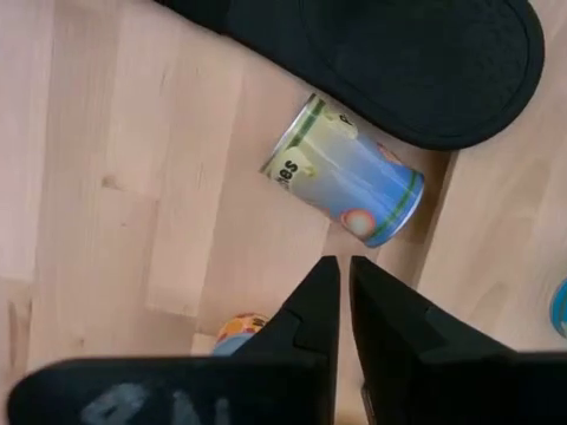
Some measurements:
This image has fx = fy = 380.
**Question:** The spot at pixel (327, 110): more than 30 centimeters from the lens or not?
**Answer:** nope

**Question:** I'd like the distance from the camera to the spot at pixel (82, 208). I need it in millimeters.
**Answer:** 321

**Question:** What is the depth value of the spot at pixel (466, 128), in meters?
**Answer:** 0.243

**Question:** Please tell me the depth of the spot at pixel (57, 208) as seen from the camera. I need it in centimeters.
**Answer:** 32.1

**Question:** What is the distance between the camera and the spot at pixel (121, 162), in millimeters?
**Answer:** 311

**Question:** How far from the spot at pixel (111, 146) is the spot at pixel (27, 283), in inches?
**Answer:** 5.5

